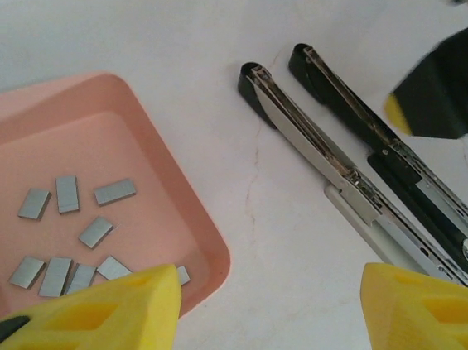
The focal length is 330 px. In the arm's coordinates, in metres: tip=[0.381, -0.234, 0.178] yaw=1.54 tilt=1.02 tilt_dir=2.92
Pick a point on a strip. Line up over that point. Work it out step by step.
Strip: pixel (30, 267)
Spot straight below the gripper: (204, 323)
Error right in the picture ≈ -0.113 m
Error up in the picture ≈ 0.029 m
Picture right, in the arm's axes = (cos(yaw), sin(yaw)) = (cos(1.54), sin(1.54)) = (0.031, 1.000)
Picture up, in the arm's axes = (-sin(yaw), cos(yaw)) = (-1.000, 0.031)
Move = error right × picture right + error up × picture up = -0.113 × (0.031, 1.000) + 0.029 × (-1.000, 0.031) = (-0.033, -0.112) m
Target = tip + move = (0.381, -0.234) + (-0.033, -0.112) = (0.348, -0.346) m
Distance to move = √((-0.033)² + (-0.112)²) = 0.117 m
Lined up to begin with (within 0.02 m)? 0.117 ≥ 0.02, so no
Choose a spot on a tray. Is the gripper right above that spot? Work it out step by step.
Tray: pixel (81, 126)
Spot straight below the gripper: (204, 323)
Error right in the picture ≈ -0.111 m
Error up in the picture ≈ 0.139 m
Picture right, in the arm's axes = (cos(yaw), sin(yaw)) = (cos(1.54), sin(1.54)) = (0.031, 1.000)
Picture up, in the arm's axes = (-sin(yaw), cos(yaw)) = (-1.000, 0.031)
Move = error right × picture right + error up × picture up = -0.111 × (0.031, 1.000) + 0.139 × (-1.000, 0.031) = (-0.142, -0.107) m
Target = tip + move = (0.381, -0.234) + (-0.142, -0.107) = (0.239, -0.341) m
Distance to move = √((-0.142)² + (-0.107)²) = 0.178 m
Lined up (within 0.02 m)? 0.178 ≥ 0.02, so no
